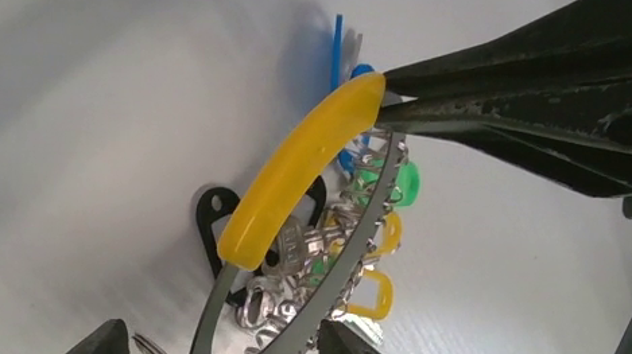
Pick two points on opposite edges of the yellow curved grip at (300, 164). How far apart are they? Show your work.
Physical size ≈ 1.3 cm
Endpoints: (279, 147), (316, 177)
Size in the image = sqrt((316 - 279)^2 + (177 - 147)^2) = 48 px
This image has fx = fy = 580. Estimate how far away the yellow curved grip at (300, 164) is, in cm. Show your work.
Distance = focal length * physical size / size in the image = 580 * 1.3 / 48 = 15.7 cm
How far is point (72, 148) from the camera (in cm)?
19.1
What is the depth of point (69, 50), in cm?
18.8
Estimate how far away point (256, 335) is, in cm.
23.8
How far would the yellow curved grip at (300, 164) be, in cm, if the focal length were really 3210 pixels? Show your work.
Distance = focal length * physical size / size in the image = 3210 * 1.3 / 48 = 86.9 cm
